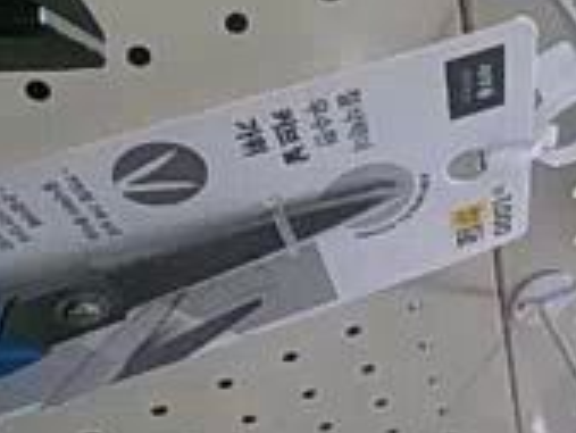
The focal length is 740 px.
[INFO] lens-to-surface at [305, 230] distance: 0.162 m
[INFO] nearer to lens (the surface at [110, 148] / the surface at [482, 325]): The surface at [110, 148]
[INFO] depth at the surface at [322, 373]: 0.328 m
